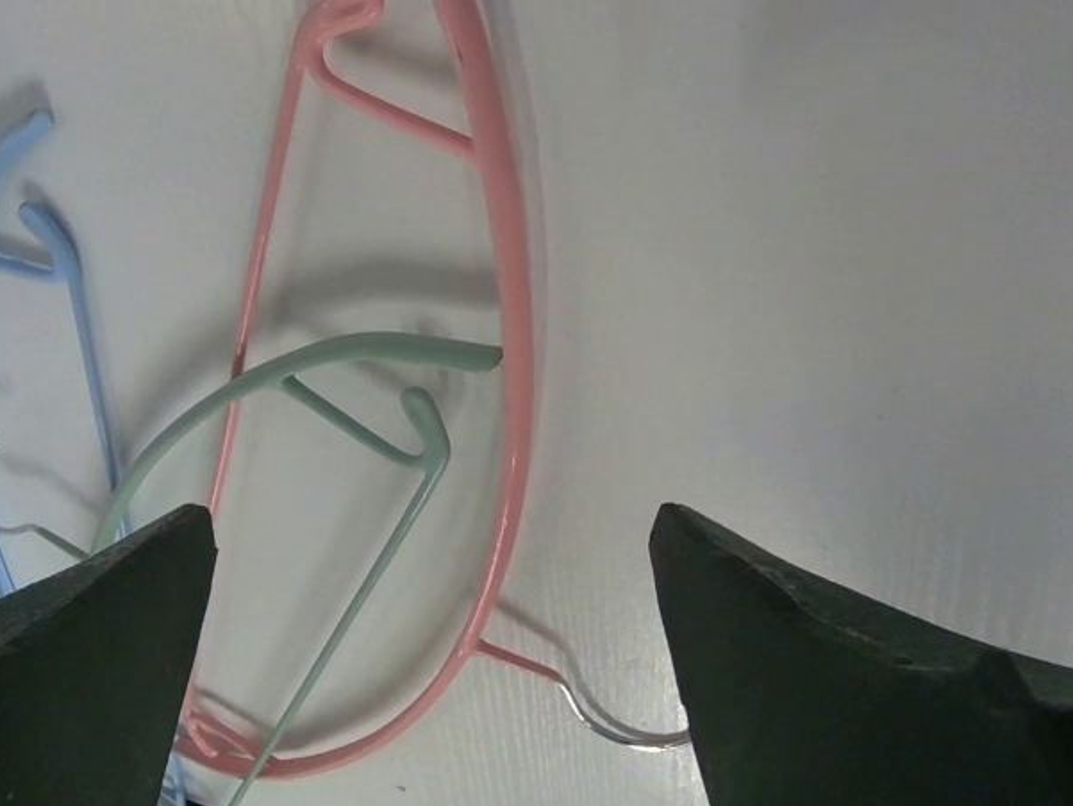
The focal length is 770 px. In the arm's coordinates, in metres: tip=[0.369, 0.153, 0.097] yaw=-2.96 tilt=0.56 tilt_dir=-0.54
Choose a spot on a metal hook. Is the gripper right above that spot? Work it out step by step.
Metal hook: at (41, 531)
Spot straight below the gripper: (561, 354)
Error right in the image ≈ -0.251 m
Error up in the image ≈ -0.145 m
Image right, in the arm's axes = (cos(yaw), sin(yaw)) = (cos(-2.96), sin(-2.96)) = (-0.984, -0.181)
Image up, in the arm's axes = (-sin(yaw), cos(yaw)) = (0.181, -0.984)
Move = error right · image right + error up · image up = -0.251 · (-0.984, -0.181) + (-0.145) · (0.181, -0.984) = (0.221, 0.188) m
Goal = tip + move = (0.369, 0.153) + (0.221, 0.188) = (0.590, 0.341) m
Distance to move = √(0.221² + 0.188²) = 0.290 m
Lined up (within 0.02 m)? 0.290 ≥ 0.02, so no
